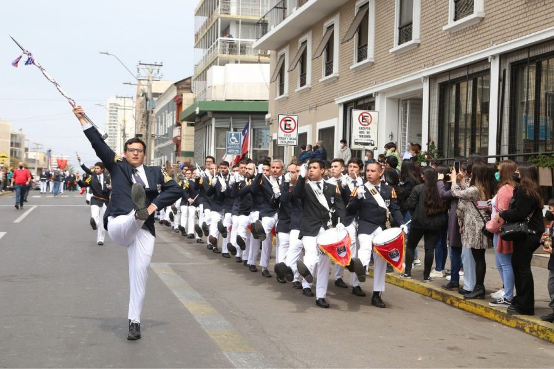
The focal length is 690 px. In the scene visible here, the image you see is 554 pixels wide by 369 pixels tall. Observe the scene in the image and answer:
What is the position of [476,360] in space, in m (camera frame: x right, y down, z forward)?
(1.86, 1.64, 6.43)

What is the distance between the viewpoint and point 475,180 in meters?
9.13

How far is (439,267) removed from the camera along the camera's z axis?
36.8 feet

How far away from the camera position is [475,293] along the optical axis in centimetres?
925

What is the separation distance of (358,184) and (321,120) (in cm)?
1575

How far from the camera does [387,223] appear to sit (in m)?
13.9

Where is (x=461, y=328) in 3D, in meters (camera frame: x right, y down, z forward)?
(2.13, 1.66, 7.99)

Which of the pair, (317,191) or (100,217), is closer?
(317,191)

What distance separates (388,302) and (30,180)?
26.3 meters

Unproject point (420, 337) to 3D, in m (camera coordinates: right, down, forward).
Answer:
(1.51, 1.62, 7.27)

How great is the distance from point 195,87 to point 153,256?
3920 centimetres

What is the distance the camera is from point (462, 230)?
9312 mm

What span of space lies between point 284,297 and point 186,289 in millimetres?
1345

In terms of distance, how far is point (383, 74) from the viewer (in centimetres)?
1994

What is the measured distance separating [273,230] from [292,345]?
5.62 meters

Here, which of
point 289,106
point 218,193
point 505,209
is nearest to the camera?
point 505,209

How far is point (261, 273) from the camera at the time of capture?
38.3ft

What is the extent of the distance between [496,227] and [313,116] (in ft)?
58.0

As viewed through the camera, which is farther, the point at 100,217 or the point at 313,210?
the point at 100,217

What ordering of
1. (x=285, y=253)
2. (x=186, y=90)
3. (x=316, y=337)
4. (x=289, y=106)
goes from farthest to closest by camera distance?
(x=186, y=90) > (x=289, y=106) > (x=285, y=253) > (x=316, y=337)

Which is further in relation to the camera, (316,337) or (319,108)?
(319,108)

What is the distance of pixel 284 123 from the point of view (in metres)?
18.7

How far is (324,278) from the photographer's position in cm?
892
